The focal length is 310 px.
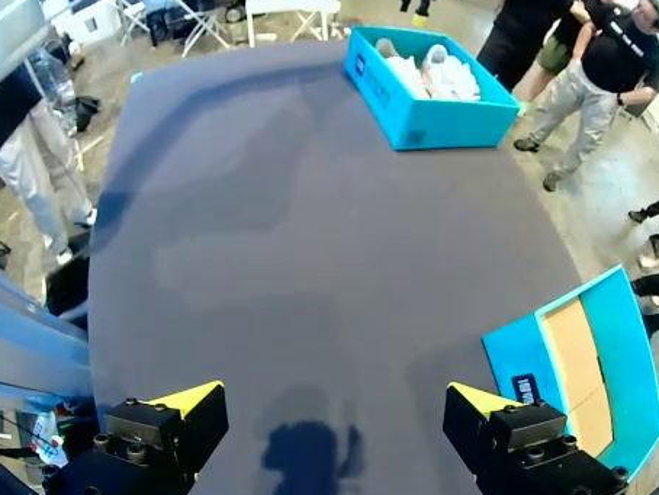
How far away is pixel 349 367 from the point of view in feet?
1.344

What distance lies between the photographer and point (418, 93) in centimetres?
60.0

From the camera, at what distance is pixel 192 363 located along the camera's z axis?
392 mm

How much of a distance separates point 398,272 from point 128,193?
549 millimetres

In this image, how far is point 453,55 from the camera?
2.300 feet

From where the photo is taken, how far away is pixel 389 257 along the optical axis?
497 mm

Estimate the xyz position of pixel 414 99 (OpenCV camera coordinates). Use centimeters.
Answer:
(15.1, -27.3, 49.7)

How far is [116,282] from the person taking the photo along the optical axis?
438 millimetres

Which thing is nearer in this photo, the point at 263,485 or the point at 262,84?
the point at 263,485

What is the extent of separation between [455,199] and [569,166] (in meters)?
1.797

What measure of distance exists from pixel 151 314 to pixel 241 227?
0.688ft

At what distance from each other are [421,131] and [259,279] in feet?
1.405

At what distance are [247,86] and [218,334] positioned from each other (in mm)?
625

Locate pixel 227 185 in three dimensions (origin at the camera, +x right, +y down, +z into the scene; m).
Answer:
(-0.191, -0.120, 0.545)

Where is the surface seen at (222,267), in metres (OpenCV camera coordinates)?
(-0.170, 0.030, 0.467)

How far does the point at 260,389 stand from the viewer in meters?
0.385

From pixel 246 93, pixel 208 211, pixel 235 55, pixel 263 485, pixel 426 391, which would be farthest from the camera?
pixel 235 55

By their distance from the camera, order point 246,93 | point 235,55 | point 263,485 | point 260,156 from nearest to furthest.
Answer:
1. point 263,485
2. point 260,156
3. point 246,93
4. point 235,55

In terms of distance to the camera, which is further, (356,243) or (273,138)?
(273,138)

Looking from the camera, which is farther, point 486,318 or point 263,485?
point 486,318

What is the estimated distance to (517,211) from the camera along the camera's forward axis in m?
0.579

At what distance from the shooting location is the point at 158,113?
0.647m

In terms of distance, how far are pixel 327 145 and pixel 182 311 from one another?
1.376 feet
